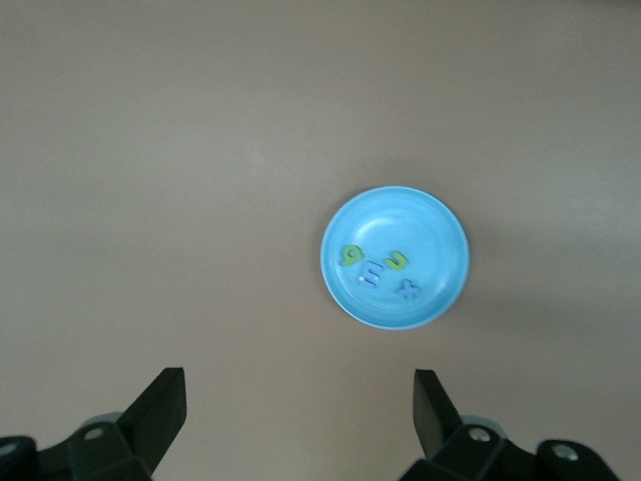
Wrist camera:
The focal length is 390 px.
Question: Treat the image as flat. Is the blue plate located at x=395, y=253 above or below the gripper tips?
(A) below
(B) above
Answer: B

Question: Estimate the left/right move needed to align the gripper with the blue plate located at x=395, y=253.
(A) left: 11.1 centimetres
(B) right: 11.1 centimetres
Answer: B

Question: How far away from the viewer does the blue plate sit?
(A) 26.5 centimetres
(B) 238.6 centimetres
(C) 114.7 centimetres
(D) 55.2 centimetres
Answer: D

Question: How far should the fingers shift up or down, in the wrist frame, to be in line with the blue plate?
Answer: up: 1.6 centimetres

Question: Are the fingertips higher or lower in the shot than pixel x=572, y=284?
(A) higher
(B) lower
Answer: B

